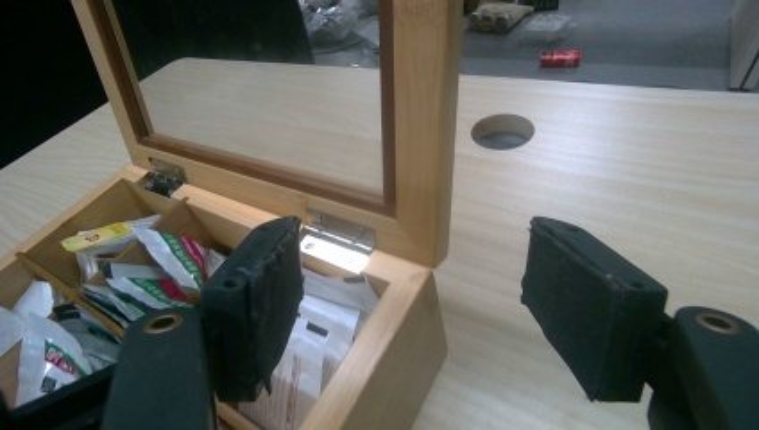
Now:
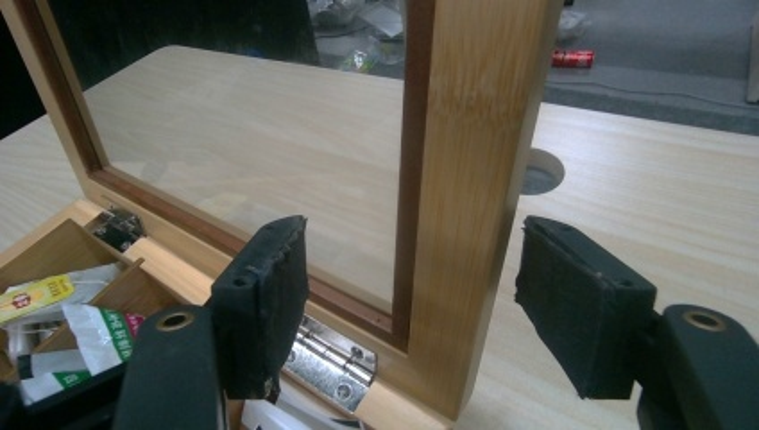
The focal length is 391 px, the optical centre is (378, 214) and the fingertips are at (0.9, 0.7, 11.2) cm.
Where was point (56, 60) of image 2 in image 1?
[120, 57]
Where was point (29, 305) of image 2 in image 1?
[99, 239]
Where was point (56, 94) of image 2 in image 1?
[118, 83]
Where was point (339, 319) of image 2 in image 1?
[345, 207]
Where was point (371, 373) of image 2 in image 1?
[371, 246]
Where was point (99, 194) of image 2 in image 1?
[146, 157]
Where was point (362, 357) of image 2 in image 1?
[364, 236]
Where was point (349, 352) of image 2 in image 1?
[355, 234]
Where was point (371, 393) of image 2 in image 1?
[372, 257]
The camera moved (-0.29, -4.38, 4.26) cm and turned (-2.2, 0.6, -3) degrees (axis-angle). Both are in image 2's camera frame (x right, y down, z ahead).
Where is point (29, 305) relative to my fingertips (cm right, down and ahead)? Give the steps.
Same point in image 1: (99, 239)
Lens distortion: small
Without the rotation = (99, 239) rotated by (2.2, -0.6, 3) degrees = (93, 209)
Shift in y = 209 - 305 = -96 px
Pixels from centre = 209 - 214 = -5 px
Depth = (focal length * move down - pixels from centre * move ahead) / shift = (391 * (-4.38) - (-5) * 4.26) / (-96) = (-1712.58 - (-21.3)) / (-96) = -1691.28 / (-96) = 17.6 cm
Right of the camera: about -15.9 cm
Down from the camera: about 4.1 cm
From the fingertips = (right, down, depth) - fingertips = (-15.9, 4.1, 17.6) - (0.9, 0.7, 11.2) = (-16.8, 3.4, 6.4) cm
Between the fingers? no
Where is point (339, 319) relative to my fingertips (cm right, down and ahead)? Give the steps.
Same point in image 1: (345, 207)
Lens distortion: small
Without the rotation = (345, 207) rotated by (2.2, -0.6, 3) degrees = (342, 190)
Shift in y = 190 - 319 = -129 px
Pixels from centre = 190 - 214 = -24 px
Depth = (focal length * move down - pixels from centre * move ahead) / shift = (391 * (-4.38) - (-24) * 4.26) / (-129) = (-1712.58 - (-102.24)) / (-129) = -1610.34 / (-129) = 12.5 cm
Right of the camera = (x - centre x) * depth / focal length = (339 - 378) * 12.5 / 391 = -1.2 cm
Down from the camera = (y - centre y) * depth / focal length = (319 - 214) * 12.5 / 391 = 3.4 cm
From the fingertips = (right, down, depth) - fingertips = (-1.2, 3.4, 12.5) - (0.9, 0.7, 11.2) = (-2.1, 2.7, 1.3) cm
Between the fingers? no
